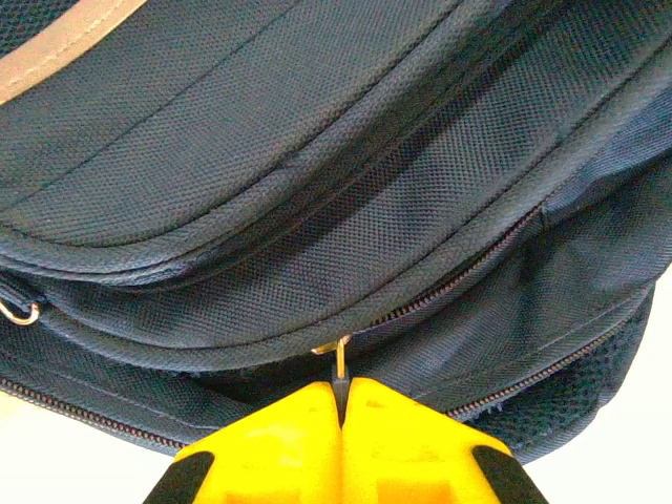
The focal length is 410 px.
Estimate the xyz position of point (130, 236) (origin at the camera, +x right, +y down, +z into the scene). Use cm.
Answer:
(-3.8, -0.3, 7.7)

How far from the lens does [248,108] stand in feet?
0.26

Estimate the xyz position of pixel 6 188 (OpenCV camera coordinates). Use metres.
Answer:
(-0.063, -0.012, 0.078)

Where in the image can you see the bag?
(347, 189)

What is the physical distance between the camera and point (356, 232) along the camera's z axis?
0.09 m

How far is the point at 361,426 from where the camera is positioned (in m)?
0.07

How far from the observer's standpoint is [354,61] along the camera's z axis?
0.08 metres

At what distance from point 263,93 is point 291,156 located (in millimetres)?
14

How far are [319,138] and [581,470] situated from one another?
0.724 feet

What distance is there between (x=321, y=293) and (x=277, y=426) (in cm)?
3.1

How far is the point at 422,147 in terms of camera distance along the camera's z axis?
9.2 cm

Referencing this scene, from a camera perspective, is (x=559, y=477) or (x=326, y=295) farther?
(x=559, y=477)

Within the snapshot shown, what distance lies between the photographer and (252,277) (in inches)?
3.64

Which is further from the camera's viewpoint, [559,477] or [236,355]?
[559,477]

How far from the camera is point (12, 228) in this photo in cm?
7.7

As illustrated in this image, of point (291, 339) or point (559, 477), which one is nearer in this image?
point (291, 339)

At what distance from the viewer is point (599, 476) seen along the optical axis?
20.6 centimetres
